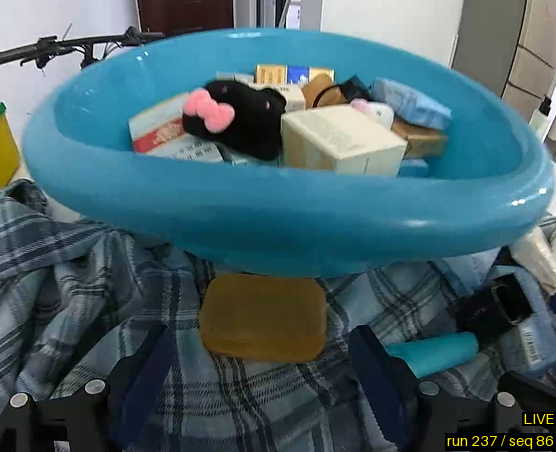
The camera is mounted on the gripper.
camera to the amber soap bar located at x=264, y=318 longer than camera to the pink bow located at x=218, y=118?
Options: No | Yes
No
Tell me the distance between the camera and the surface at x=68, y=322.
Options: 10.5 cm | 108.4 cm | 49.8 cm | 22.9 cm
10.5 cm
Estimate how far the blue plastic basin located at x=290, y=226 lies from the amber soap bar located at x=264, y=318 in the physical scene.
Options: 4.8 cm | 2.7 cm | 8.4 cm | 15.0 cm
8.4 cm
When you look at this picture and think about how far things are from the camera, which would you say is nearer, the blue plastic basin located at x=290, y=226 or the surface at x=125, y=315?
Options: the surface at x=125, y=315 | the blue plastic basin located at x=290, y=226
the blue plastic basin located at x=290, y=226
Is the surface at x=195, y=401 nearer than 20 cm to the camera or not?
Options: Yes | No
Yes
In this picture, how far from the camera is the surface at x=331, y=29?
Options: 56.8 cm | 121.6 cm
121.6 cm
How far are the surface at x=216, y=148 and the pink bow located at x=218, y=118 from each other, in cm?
2.4 cm
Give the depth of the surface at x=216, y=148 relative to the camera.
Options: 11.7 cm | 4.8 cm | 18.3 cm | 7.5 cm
18.3 cm
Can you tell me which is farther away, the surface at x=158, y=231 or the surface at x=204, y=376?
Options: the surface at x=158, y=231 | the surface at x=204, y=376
the surface at x=204, y=376
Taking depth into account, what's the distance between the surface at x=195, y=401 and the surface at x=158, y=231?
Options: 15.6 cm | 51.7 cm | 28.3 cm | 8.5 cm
8.5 cm
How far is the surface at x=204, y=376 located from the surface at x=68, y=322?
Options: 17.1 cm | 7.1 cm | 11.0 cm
7.1 cm
